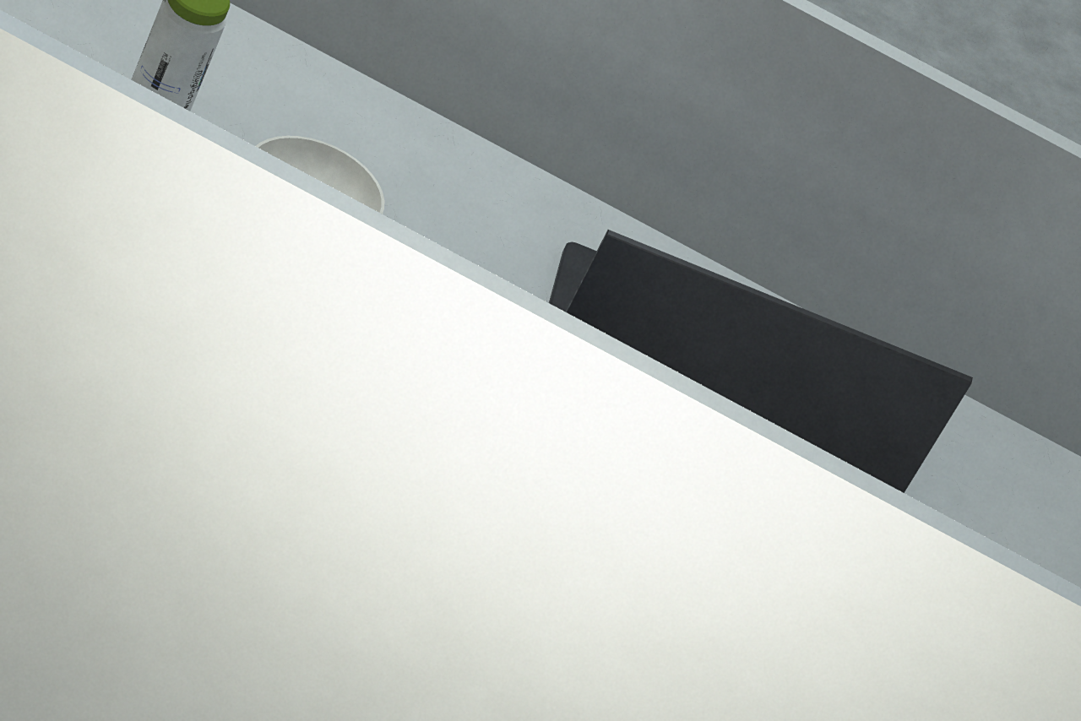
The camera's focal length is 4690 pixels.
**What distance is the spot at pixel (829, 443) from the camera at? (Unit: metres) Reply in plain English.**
The spot at pixel (829, 443) has a depth from the camera of 4.18 meters.

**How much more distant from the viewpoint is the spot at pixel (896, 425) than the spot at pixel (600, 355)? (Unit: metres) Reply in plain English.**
The difference in camera distance, the spot at pixel (896, 425) minus the spot at pixel (600, 355), is 0.74 meters.

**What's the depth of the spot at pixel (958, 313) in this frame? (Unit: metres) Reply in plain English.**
From the lens, the spot at pixel (958, 313) is about 4.55 meters away.

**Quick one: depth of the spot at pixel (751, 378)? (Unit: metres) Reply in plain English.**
The distance from the camera to the spot at pixel (751, 378) is 4.15 meters.

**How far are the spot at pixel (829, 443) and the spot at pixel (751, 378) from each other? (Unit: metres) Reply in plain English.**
distance from the spot at pixel (829, 443) to the spot at pixel (751, 378) is roughly 0.10 meters

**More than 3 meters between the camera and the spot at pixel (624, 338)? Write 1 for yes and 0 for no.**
1

